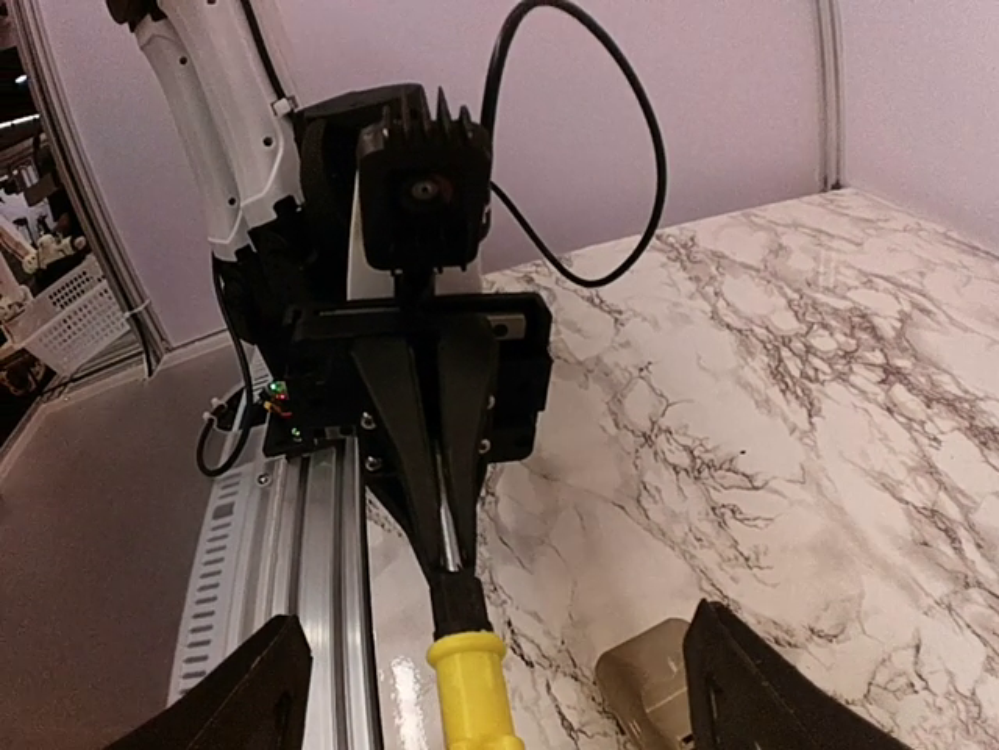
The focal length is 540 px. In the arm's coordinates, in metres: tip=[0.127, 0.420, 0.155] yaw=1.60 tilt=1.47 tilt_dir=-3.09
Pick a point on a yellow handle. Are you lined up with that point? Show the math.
Yellow handle: pixel (465, 660)
Where the gripper would land if lowered straight down: (514, 679)
Error right in the image: about -0.011 m
Error up in the image: about 0.004 m
Image right, in the arm's axes = (cos(yaw), sin(yaw)) = (cos(1.60), sin(1.60)) = (-0.029, 1.000)
Image up, in the arm's axes = (-sin(yaw), cos(yaw)) = (-1.000, -0.029)
Move = error right * image right + error up * image up = -0.011 * (-0.029, 1.000) + 0.004 * (-1.000, -0.029) = (-0.004, -0.011) m
New position = tip + move = (0.127, 0.420) + (-0.004, -0.011) = (0.123, 0.409) m
Distance to move = sqrt((-0.004)^2 + (-0.011)^2) = 0.012 m
Lined up (within 0.02 m)? 0.012 < 0.02, so yes
